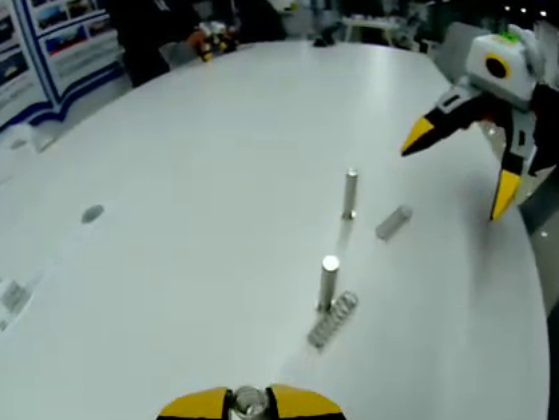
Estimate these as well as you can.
> Who's farther from the camera here, the spot at pixel x=234, y=54 or the spot at pixel x=118, y=138?
The spot at pixel x=234, y=54.
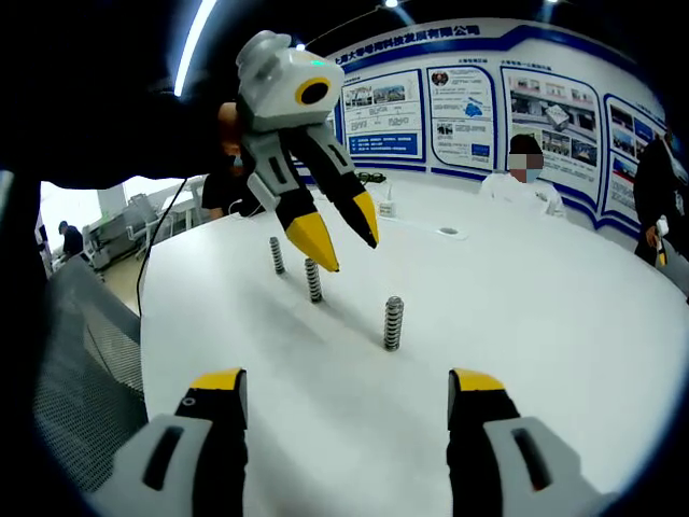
> Who's farther from the camera here, the spot at pixel x=293, y=421 or the spot at pixel x=461, y=192?
The spot at pixel x=461, y=192.
